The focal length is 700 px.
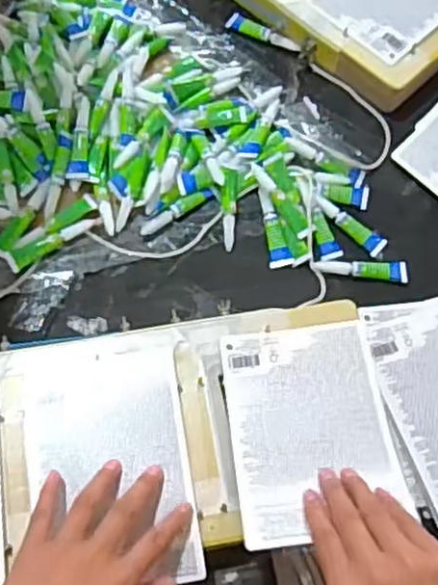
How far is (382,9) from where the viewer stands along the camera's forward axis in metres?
0.699

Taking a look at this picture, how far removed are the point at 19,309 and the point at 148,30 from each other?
1.031ft

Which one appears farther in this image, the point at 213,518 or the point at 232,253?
the point at 232,253

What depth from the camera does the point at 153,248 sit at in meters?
0.627

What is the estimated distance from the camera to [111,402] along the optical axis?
529 millimetres

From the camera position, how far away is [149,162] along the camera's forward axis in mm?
633

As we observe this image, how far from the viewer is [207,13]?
2.421ft

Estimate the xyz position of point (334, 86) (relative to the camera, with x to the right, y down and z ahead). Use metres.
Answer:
(0.116, -0.207, 0.706)

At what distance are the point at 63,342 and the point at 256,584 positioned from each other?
0.232 meters

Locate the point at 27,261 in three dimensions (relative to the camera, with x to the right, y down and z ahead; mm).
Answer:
(-167, -27, 607)

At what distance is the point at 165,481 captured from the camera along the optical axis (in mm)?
507

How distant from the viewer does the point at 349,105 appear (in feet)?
2.289

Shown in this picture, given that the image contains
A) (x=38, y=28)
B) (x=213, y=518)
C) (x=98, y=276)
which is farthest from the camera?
(x=38, y=28)

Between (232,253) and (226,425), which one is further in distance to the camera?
(232,253)

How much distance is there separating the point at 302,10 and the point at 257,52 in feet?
0.197

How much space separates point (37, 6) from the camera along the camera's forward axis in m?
0.715

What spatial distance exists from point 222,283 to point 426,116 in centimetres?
26.2

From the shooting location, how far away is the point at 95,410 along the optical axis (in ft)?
1.731

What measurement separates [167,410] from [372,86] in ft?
1.252

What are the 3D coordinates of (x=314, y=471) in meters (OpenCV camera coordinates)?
(0.067, 0.127, 0.498)

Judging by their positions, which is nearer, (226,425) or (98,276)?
(226,425)

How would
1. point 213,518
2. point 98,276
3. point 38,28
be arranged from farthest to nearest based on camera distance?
1. point 38,28
2. point 98,276
3. point 213,518

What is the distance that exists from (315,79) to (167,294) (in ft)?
0.903
